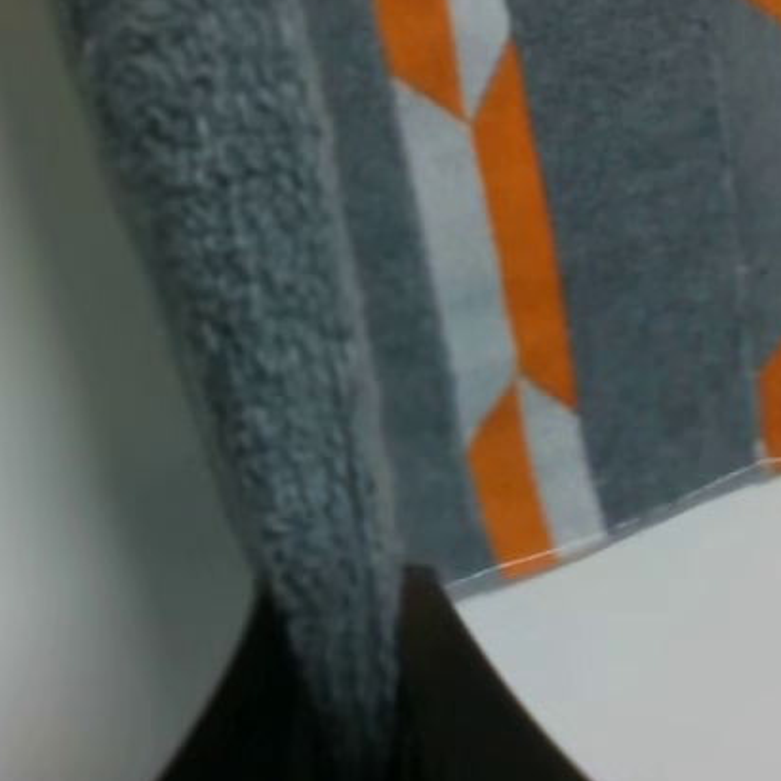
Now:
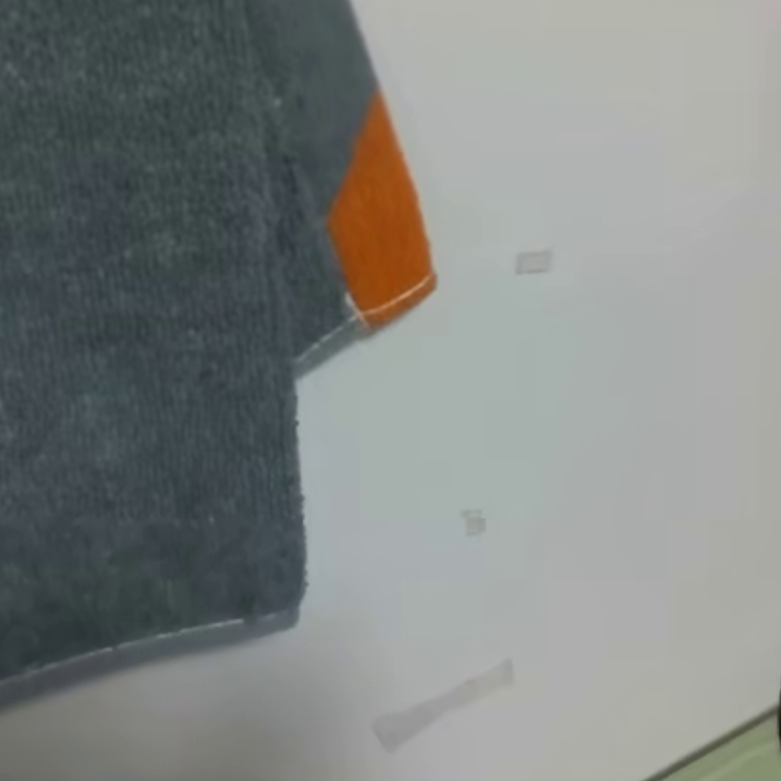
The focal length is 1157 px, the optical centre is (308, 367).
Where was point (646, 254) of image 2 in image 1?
out of view
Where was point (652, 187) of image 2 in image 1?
out of view
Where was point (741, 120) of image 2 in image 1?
out of view
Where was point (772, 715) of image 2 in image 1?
out of view
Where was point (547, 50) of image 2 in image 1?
out of view
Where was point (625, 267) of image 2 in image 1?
out of view
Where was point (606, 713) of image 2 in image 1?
out of view
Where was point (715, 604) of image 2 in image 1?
out of view
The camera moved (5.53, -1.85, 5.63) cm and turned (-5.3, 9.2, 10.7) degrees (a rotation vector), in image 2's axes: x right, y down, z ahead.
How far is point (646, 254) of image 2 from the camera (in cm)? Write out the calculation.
Match in image 1: out of view, so can't triangulate
Depth by eye ≈ 29.2 cm
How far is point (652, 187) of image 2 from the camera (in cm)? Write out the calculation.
Match in image 1: out of view, so can't triangulate
Depth by eye ≈ 28.7 cm
